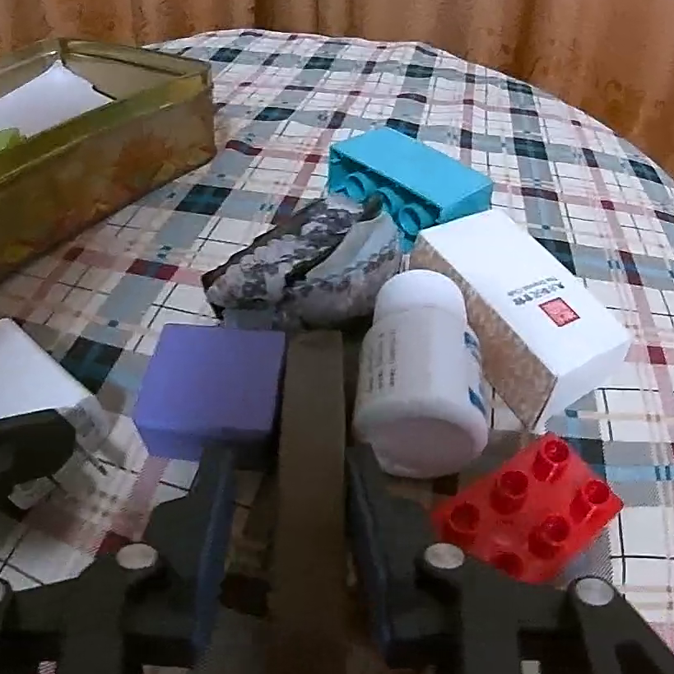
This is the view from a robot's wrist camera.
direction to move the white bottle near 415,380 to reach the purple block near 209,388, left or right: left
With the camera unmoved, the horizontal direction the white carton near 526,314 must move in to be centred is left.
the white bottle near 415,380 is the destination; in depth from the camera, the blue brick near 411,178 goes closer
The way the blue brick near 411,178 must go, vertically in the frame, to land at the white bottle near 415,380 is down.
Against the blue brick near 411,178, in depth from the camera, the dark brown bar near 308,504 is closer.
